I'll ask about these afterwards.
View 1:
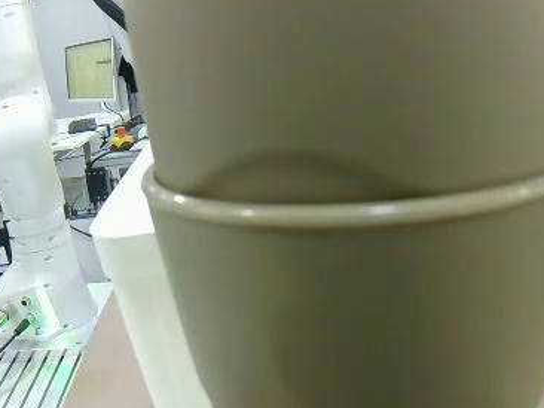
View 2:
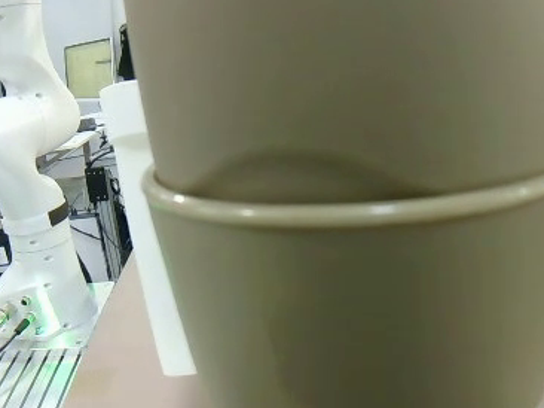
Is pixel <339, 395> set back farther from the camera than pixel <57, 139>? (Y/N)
N.
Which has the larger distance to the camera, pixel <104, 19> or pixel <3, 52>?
pixel <104, 19>
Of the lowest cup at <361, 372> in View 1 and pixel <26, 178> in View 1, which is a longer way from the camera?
pixel <26, 178> in View 1
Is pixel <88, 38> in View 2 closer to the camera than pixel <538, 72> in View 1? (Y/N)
N.
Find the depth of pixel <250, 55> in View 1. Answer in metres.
0.054
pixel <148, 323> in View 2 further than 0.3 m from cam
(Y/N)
Y.
